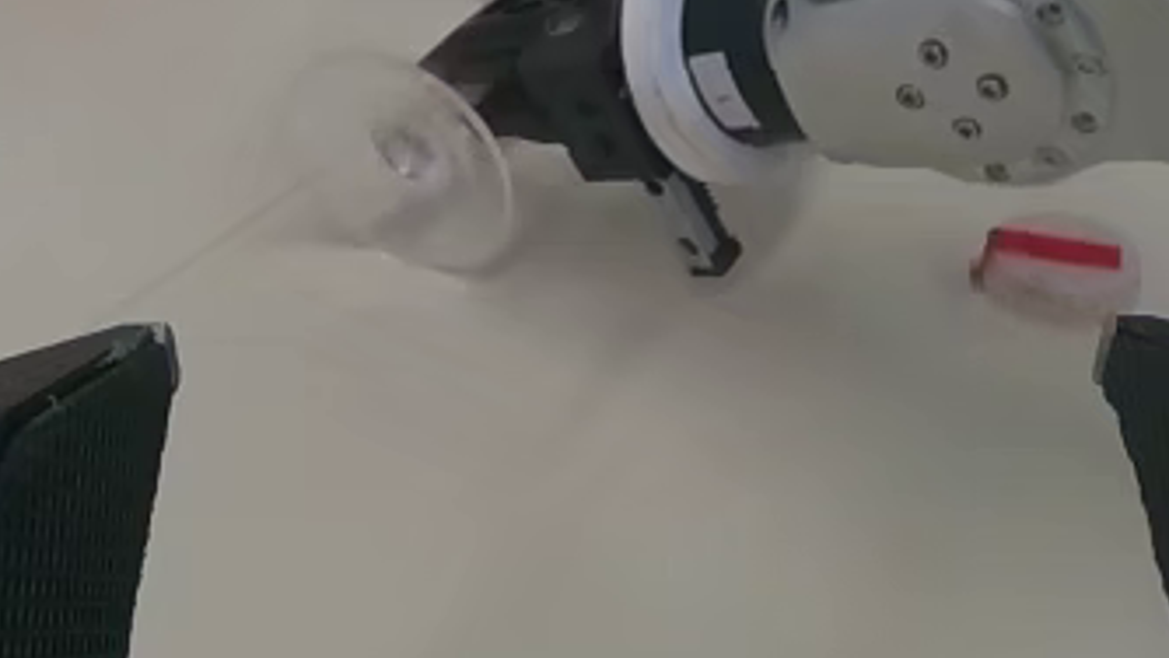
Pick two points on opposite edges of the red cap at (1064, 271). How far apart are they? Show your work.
Physical size ≈ 4.1 cm
Opposite edges: (975, 260), (1138, 281)
Size in the image = sqrt((1138 - 975)^2 + (281 - 260)^2) = 164 px
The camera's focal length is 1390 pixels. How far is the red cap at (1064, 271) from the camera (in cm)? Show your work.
Depth = focal length * physical size / size in the image = 1390 * 4.1 / 164 = 34.7 cm
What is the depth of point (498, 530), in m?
0.29
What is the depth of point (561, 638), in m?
0.27
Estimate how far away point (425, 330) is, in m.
0.35
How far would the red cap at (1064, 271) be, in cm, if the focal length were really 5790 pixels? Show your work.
Depth = focal length * physical size / size in the image = 5790 * 4.1 / 164 = 144.7 cm
